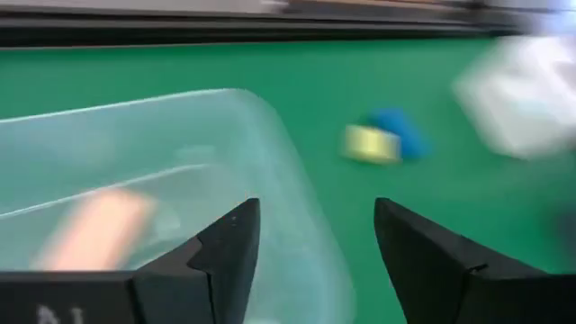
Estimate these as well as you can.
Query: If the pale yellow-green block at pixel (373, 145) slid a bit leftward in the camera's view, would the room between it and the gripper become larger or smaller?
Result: smaller
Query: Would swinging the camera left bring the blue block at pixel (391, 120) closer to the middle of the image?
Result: no
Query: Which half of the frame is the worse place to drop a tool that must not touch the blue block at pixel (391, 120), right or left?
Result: right
